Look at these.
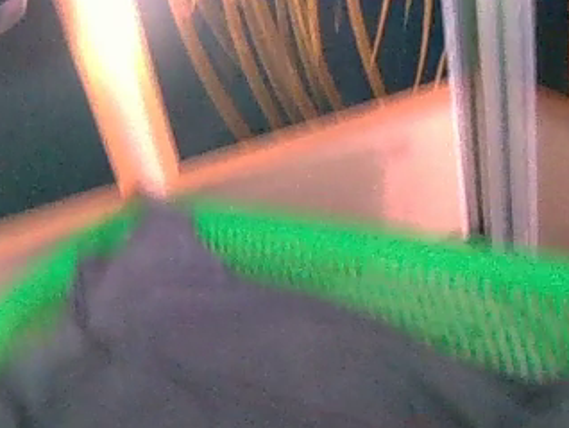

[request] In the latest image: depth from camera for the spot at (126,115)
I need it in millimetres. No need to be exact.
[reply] Approx. 461 mm.
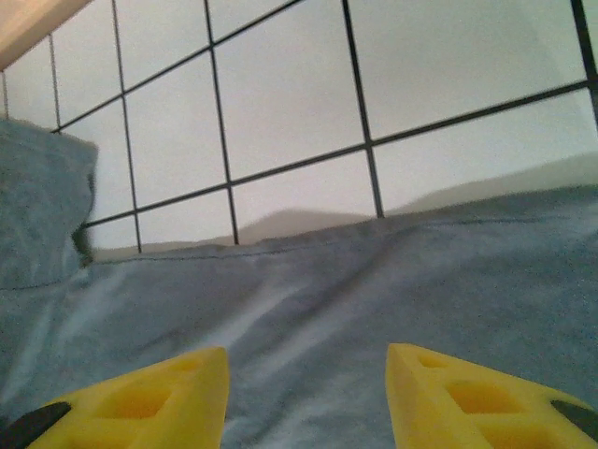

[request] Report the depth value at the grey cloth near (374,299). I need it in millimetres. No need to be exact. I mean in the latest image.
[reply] Approx. 200 mm.
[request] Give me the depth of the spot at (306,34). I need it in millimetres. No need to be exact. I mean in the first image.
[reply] Approx. 481 mm.
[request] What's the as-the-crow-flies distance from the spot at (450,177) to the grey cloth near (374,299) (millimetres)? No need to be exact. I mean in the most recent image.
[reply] Approx. 75 mm.
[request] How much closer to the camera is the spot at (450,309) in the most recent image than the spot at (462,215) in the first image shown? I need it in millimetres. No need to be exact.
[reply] 407 mm.
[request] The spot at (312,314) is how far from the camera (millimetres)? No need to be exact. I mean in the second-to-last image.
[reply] Approx. 413 mm.
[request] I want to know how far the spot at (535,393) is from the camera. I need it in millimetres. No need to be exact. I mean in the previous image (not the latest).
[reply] Approx. 358 mm.
